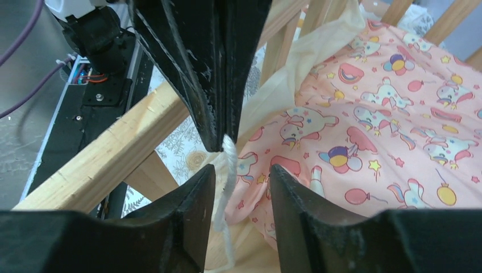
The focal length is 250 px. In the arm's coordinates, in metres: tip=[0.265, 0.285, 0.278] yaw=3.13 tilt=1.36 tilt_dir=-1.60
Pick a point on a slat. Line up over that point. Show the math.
Slat: at (437, 29)
Spot straight below the gripper: (238, 200)
Offset right in the image ~ 0.302 m
Offset up in the image ~ 0.265 m
Image right, in the arm's axes = (cos(yaw), sin(yaw)) = (cos(3.13), sin(3.13)) = (-1.000, 0.012)
Image up, in the arm's axes = (-sin(yaw), cos(yaw)) = (-0.012, -1.000)
Move = offset right * image right + offset up * image up = 0.302 * (-1.000, 0.012) + 0.265 * (-0.012, -1.000) = (-0.305, -0.261) m
New position = tip + move = (0.265, 0.285) + (-0.305, -0.261) = (-0.040, 0.024) m
Distance to move = sqrt((-0.305)**2 + (-0.261)**2) = 0.401 m
Lined up to begin with (within 0.02 m)? 0.401 >= 0.02, so no
